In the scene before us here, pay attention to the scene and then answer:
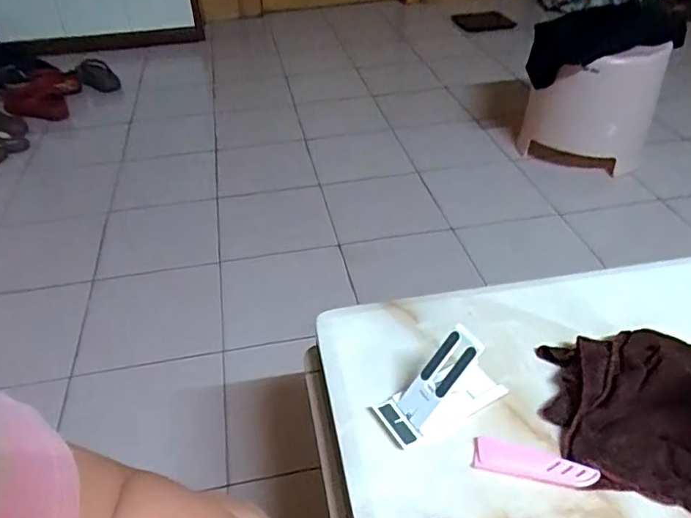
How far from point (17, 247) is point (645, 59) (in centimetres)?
173.6

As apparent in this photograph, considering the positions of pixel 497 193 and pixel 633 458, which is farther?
pixel 497 193

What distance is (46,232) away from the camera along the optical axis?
1481 millimetres

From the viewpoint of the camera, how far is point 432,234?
1.49m

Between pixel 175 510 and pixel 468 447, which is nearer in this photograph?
pixel 175 510

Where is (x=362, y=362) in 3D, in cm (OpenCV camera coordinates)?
(1.7, 10.3, 56.4)

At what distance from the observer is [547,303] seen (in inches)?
24.52

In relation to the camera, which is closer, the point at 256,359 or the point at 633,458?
the point at 633,458

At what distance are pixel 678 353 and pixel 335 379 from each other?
323mm

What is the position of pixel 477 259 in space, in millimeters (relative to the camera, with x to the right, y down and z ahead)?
(355, 2, 1518)

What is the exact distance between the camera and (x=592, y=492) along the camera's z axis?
45.3 cm

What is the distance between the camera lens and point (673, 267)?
672 millimetres

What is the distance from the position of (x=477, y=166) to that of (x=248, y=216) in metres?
0.69

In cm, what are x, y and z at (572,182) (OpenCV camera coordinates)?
(67.6, -22.9, 167.9)

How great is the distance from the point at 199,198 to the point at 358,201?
46.1cm

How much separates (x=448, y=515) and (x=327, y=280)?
1036 mm

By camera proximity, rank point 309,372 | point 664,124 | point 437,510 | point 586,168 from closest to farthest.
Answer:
point 437,510 < point 309,372 < point 586,168 < point 664,124

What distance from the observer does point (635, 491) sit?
0.45 meters

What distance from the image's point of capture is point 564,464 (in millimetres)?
466

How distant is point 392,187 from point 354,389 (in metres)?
1.18

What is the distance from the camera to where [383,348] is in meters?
0.58

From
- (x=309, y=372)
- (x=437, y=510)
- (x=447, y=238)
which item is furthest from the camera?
(x=447, y=238)

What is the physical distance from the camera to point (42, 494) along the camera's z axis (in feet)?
0.81
